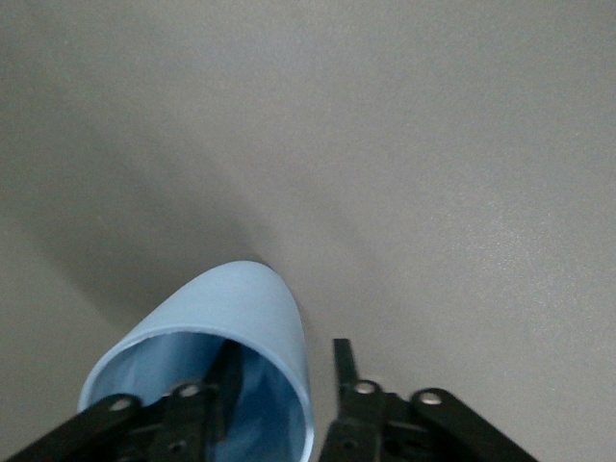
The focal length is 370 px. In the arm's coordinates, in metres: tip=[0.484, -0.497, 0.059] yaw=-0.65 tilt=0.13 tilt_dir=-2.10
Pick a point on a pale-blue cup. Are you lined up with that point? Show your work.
Pale-blue cup: at (241, 317)
Where the gripper would land: (287, 376)
Offset right in the image ~ -0.015 m
Offset up in the image ~ 0.038 m
Image right, in the arm's axes = (cos(yaw), sin(yaw)) = (cos(-0.65), sin(-0.65)) = (0.796, -0.605)
Image up, in the arm's axes = (-sin(yaw), cos(yaw)) = (0.605, 0.796)
Move = offset right * image right + offset up * image up = -0.015 * (0.796, -0.605) + 0.038 * (0.605, 0.796) = (0.011, 0.039) m
Goal = tip + move = (0.484, -0.497) + (0.011, 0.039) = (0.495, -0.458) m
Distance to move = sqrt(0.011**2 + 0.039**2) = 0.041 m
Lined up (within 0.02 m)? 0.041 >= 0.02, so no
